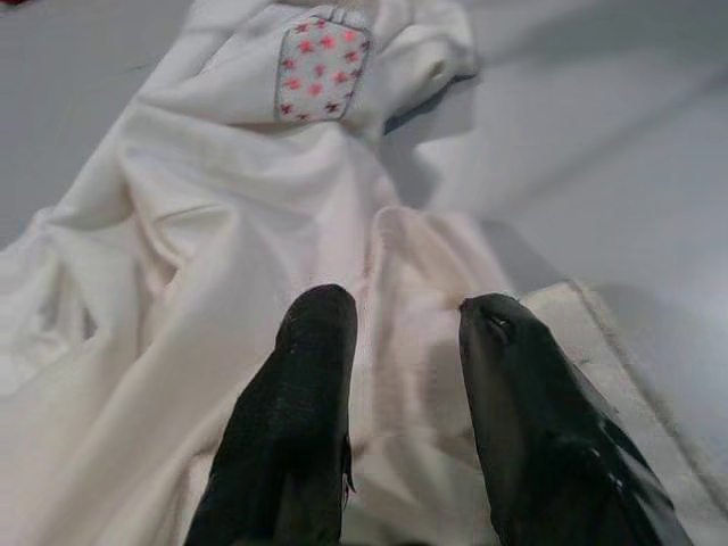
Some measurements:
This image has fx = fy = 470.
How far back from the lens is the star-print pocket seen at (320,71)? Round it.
19 cm
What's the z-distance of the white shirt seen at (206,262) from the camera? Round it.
15 cm
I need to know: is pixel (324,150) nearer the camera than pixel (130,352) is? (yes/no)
No
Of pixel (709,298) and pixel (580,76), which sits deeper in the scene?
Pixel (580,76)
